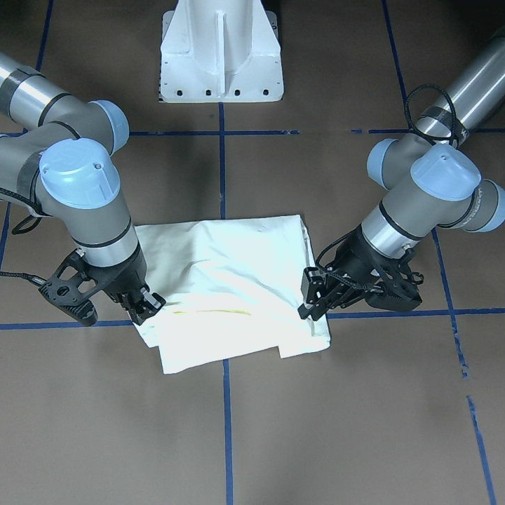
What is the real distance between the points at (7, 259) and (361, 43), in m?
0.89
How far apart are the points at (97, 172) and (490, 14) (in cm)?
111.5
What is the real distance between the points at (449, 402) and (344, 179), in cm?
45.4
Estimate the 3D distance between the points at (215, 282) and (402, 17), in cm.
82.5
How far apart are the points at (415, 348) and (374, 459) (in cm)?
19.5
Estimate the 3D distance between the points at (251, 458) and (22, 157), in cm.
53.1
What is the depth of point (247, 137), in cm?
100.0
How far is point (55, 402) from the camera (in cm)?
76.5
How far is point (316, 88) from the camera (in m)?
1.07
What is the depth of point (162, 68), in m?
1.05
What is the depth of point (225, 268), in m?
0.85
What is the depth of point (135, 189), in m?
0.93
